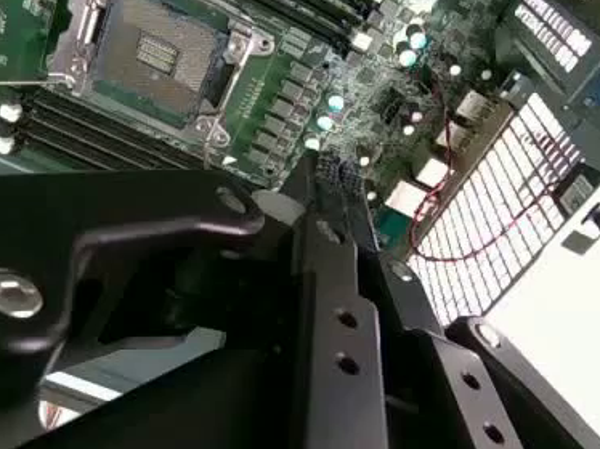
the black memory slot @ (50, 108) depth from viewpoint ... 0.34 meters
